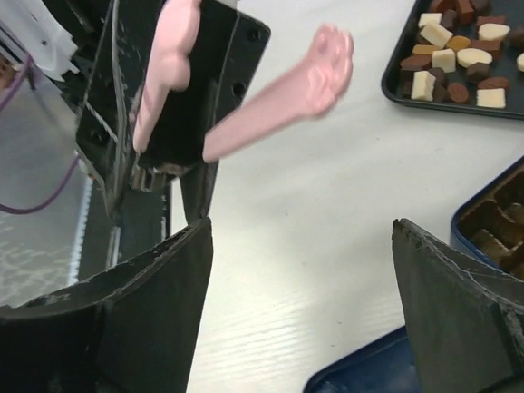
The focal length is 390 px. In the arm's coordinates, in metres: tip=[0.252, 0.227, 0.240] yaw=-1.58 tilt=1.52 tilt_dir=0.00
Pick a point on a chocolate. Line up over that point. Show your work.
Chocolate: at (479, 72)
Going straight down, the gripper lands at: (373, 357)
Offset right in the image ~ 0.154 m
Offset up in the image ~ 0.293 m
Image right, in the arm's axes = (cos(yaw), sin(yaw)) = (cos(-1.58), sin(-1.58)) = (-0.009, -1.000)
Image up, in the arm's axes = (-sin(yaw), cos(yaw)) = (1.000, -0.009)
Move = offset right * image right + offset up * image up = 0.154 * (-0.009, -1.000) + 0.293 * (1.000, -0.009) = (0.292, -0.157) m
New position = tip + move = (0.252, 0.227) + (0.292, -0.157) = (0.544, 0.070) m
Length of the move = sqrt(0.292**2 + (-0.157)**2) = 0.332 m
Lined up before moving (within 0.02 m)? 0.332 >= 0.02, so no
